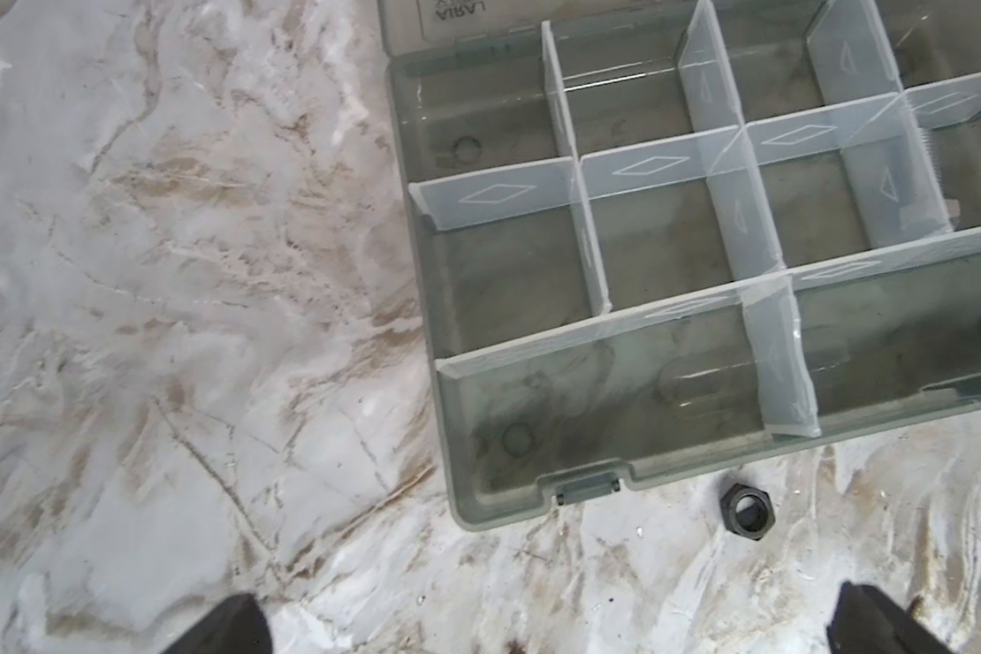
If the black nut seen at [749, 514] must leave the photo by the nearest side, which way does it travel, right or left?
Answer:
Right
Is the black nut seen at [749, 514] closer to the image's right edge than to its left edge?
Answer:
Yes
